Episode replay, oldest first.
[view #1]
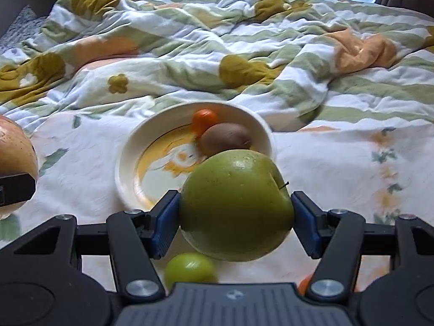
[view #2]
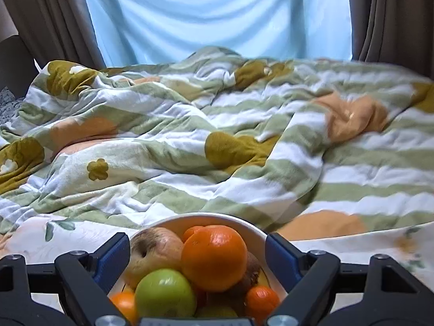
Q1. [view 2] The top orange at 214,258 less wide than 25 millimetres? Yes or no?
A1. No.

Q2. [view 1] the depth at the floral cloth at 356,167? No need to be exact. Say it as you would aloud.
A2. Three hundred sixty-five millimetres.

